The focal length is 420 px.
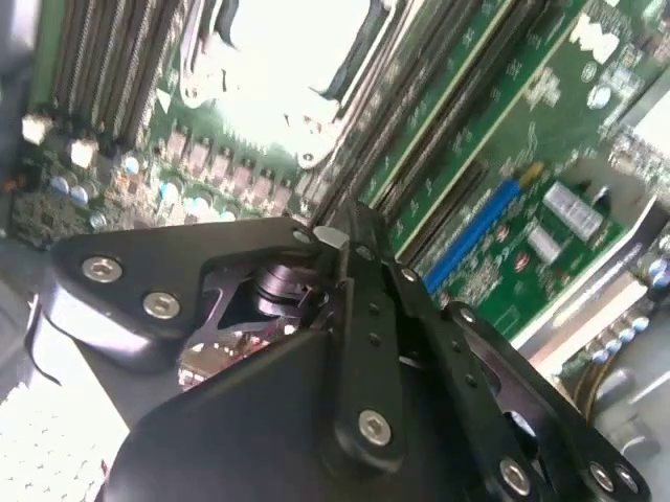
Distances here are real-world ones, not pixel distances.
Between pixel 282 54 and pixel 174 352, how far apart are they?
129 mm

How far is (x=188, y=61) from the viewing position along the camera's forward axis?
0.544ft

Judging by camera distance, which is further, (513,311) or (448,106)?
(448,106)

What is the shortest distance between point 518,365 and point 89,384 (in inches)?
3.89

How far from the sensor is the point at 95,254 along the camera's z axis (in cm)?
7.7

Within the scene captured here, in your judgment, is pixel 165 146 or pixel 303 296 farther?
pixel 165 146

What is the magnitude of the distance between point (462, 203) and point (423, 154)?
0.03m

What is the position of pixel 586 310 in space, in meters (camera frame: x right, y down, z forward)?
(0.132, 0.033, 0.215)

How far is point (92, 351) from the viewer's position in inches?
2.76

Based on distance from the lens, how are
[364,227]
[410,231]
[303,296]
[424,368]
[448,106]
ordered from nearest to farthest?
1. [424,368]
2. [303,296]
3. [364,227]
4. [448,106]
5. [410,231]

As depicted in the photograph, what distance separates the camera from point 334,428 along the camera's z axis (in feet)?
0.21

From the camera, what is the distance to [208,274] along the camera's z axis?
0.293 feet

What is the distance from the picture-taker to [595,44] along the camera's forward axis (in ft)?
0.53

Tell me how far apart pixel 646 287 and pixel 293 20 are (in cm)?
21.5

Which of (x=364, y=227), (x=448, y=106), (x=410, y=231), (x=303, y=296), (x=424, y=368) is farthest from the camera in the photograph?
(x=410, y=231)

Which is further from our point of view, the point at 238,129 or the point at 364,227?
the point at 238,129

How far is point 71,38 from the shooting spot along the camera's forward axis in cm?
16.4

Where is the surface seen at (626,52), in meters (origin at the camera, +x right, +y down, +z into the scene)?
(0.116, -0.077, 0.162)

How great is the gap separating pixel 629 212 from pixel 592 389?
0.15 meters

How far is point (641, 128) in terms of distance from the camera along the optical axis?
16.7 centimetres

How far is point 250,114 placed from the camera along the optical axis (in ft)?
0.58

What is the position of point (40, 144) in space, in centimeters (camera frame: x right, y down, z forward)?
(-13.5, -4.7, 18.8)

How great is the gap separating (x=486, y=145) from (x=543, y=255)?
59 mm
